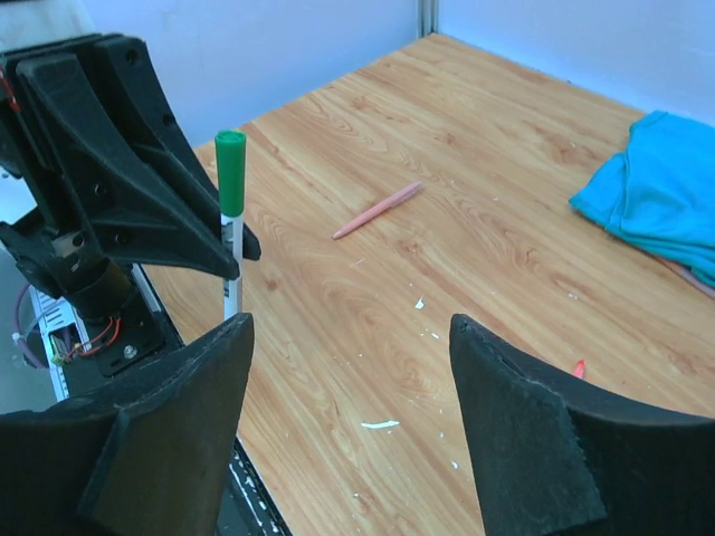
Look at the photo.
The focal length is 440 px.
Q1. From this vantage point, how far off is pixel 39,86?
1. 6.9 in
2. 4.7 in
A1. 1. 6.9 in

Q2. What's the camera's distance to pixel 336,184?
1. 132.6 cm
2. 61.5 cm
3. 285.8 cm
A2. 2. 61.5 cm

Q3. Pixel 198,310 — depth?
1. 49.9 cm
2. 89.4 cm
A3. 1. 49.9 cm

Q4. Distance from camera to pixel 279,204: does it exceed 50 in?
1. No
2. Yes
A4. 1. No

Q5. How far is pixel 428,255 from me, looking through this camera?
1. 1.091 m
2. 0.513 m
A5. 2. 0.513 m

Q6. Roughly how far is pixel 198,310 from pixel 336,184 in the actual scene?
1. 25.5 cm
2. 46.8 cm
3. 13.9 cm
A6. 1. 25.5 cm

